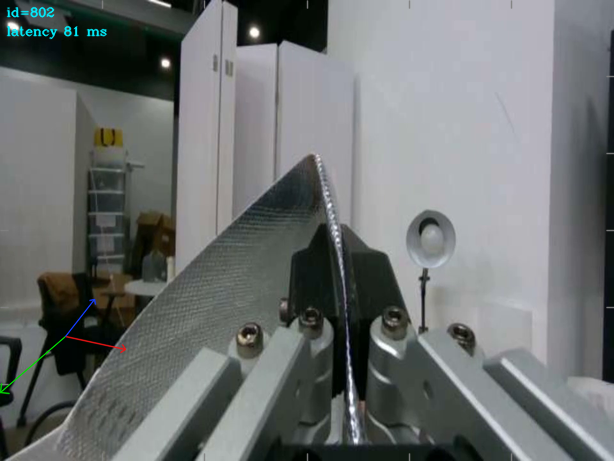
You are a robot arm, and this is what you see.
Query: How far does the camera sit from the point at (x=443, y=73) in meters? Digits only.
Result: 1.12
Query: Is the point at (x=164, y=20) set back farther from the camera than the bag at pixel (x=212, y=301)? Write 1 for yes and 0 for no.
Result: 1
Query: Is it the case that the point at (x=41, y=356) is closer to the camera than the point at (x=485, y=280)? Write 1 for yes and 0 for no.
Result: 0
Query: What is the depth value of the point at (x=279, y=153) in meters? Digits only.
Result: 1.32
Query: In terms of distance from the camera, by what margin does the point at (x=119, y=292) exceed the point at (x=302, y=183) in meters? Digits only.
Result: 2.54
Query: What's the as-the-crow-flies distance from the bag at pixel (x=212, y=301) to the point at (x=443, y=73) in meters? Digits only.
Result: 1.18
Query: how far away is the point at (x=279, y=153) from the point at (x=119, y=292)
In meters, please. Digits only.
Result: 2.15
